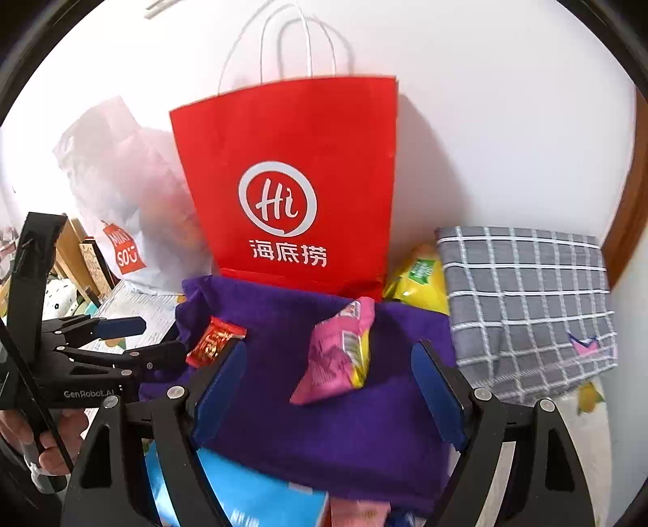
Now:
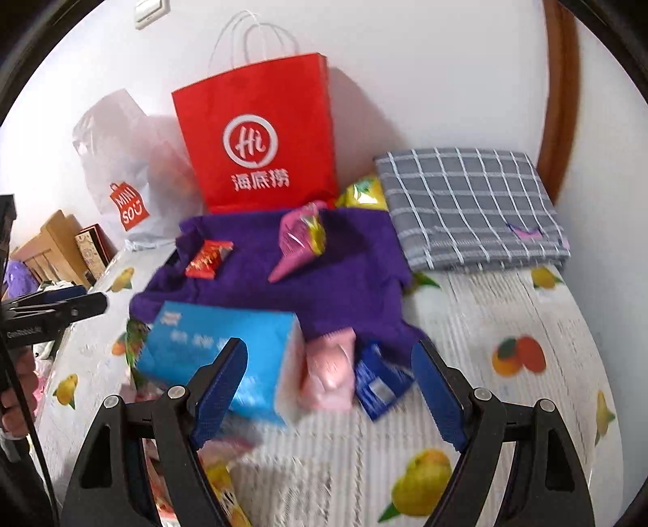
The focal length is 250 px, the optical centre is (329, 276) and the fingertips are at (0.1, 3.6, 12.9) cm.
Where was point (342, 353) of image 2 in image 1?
[372, 521]
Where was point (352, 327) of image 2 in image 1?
[389, 501]
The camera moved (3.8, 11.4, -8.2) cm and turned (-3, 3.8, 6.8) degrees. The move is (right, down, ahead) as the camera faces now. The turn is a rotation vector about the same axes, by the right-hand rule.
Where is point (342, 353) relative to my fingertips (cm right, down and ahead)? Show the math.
Match in image 1: (372, 521)
Lens distortion: too large to triangulate
Depth by eye ≈ 21.9 cm
Right of the camera ≈ 1.2 cm
Down from the camera ≈ 7.0 cm
From the fingertips = (right, down, depth) - fingertips = (1.2, 7.0, 21.9) - (0.1, 3.6, 12.9) = (1.1, 3.4, 9.0) cm
Is that point where the fingertips would close? no
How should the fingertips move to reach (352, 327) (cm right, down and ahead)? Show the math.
Match in image 1: (389, 501)
Lens distortion: too large to triangulate
Depth by eye ≈ 22.5 cm
Right of the camera = (x - centre x) × depth / focal length = (352 - 329) × 22.5 / 250 = 2.1 cm
Down from the camera = (y - centre y) × depth / focal length = (327 - 276) × 22.5 / 250 = 4.6 cm
From the fingertips = (right, down, depth) - fingertips = (2.1, 4.6, 22.5) - (0.1, 3.6, 12.9) = (2.0, 1.0, 9.6) cm
Is that point where the fingertips would close? no
